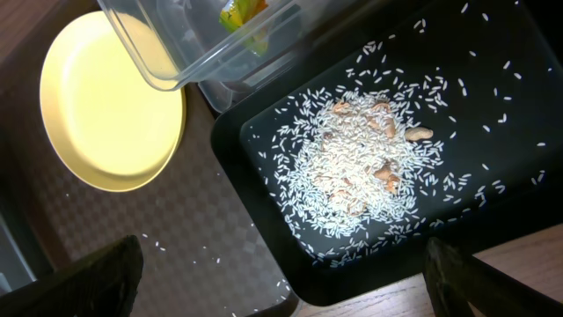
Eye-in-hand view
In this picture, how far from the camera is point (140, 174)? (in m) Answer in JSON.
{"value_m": 0.314}
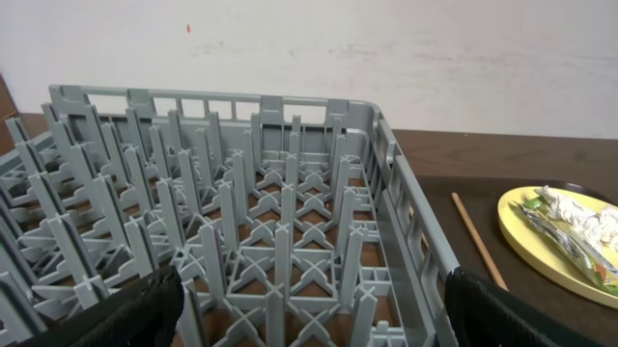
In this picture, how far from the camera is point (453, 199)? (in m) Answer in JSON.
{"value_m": 0.415}
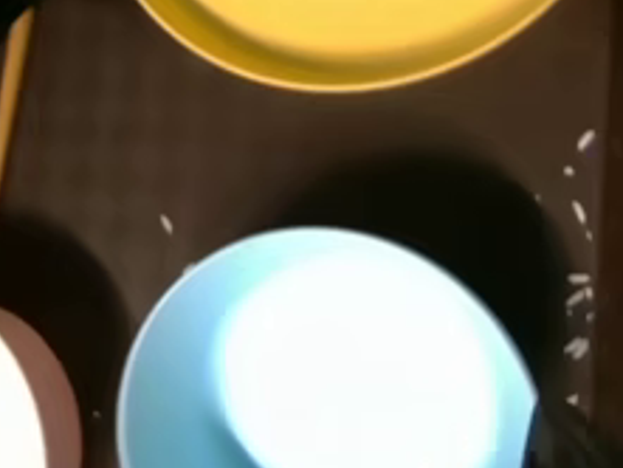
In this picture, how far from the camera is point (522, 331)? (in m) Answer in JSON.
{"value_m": 0.294}
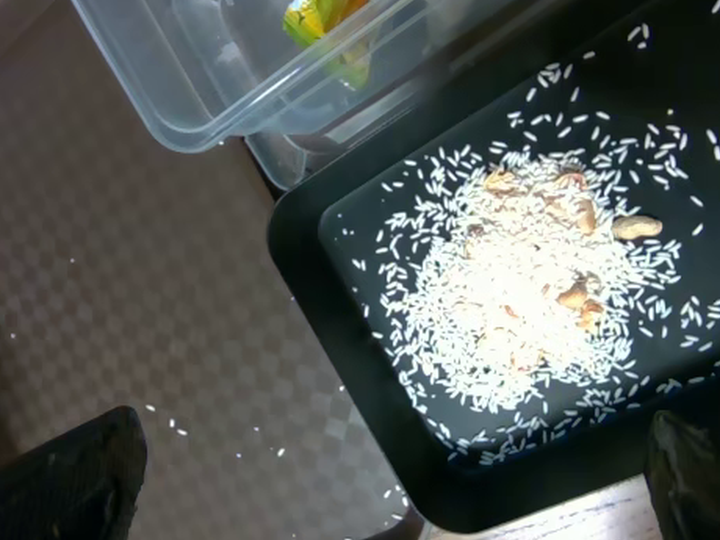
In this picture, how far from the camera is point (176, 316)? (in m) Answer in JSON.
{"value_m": 0.322}
